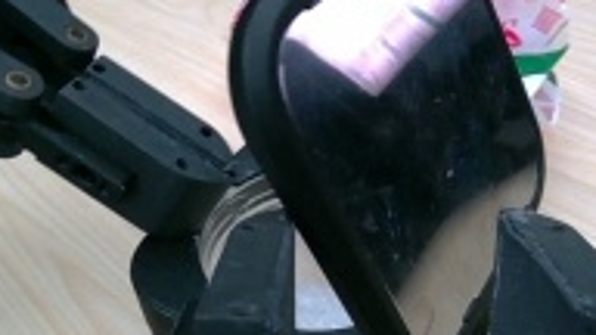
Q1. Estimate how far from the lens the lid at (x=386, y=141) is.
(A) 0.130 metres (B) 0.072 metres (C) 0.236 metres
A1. (A) 0.130 metres

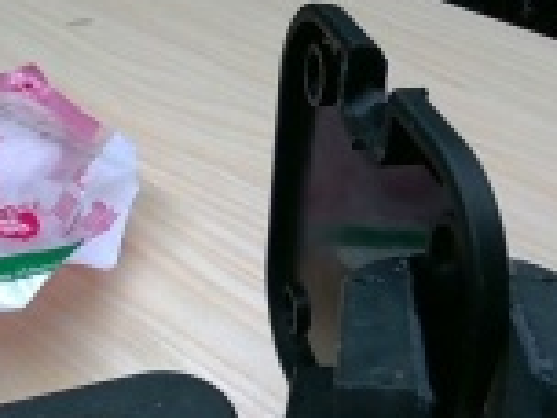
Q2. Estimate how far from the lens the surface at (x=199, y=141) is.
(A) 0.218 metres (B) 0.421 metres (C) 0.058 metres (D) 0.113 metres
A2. (B) 0.421 metres

